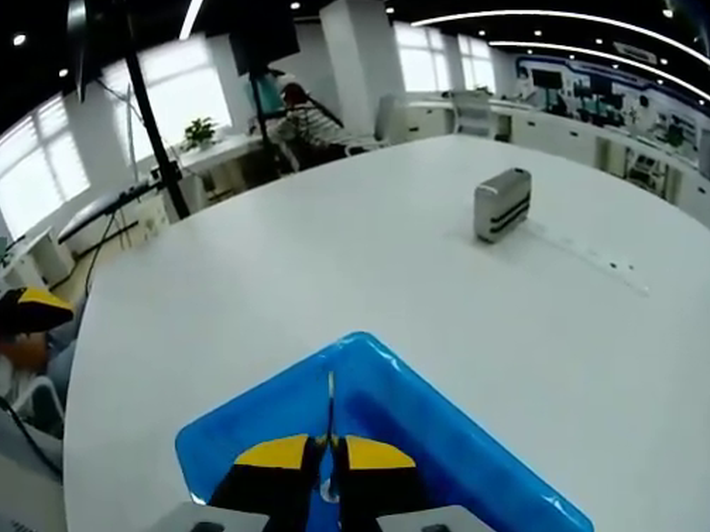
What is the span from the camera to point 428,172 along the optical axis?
586mm

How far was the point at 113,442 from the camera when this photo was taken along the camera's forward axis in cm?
14.8

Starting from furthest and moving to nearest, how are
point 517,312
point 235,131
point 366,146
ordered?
point 235,131 > point 366,146 > point 517,312

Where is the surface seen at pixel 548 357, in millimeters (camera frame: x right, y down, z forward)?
(149, 64, 185)

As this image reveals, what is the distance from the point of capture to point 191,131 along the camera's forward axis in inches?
96.41

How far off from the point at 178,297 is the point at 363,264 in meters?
0.226

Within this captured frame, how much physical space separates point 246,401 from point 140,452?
123mm

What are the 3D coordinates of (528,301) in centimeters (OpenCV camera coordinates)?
(16.0, 2.8, 23.9)

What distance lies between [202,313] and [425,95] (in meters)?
5.644

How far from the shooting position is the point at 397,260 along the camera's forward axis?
0.320m

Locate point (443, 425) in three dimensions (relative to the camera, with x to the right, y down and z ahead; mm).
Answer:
(42, 71, 117)

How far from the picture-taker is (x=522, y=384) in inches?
6.74

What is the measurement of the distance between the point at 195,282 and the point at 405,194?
1.160ft

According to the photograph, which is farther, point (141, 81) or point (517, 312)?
point (141, 81)

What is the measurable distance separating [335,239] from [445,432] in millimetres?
291

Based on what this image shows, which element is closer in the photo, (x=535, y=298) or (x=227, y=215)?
(x=535, y=298)

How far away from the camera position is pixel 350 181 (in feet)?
1.934

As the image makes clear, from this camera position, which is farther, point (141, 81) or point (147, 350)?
point (141, 81)

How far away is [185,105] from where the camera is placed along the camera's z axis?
3134 millimetres

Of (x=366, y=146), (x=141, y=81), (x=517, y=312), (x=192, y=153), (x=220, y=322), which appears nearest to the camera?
(x=517, y=312)

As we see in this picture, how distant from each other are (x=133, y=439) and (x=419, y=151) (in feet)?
2.766

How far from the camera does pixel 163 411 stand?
17.9 centimetres

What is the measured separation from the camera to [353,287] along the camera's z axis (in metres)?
0.288
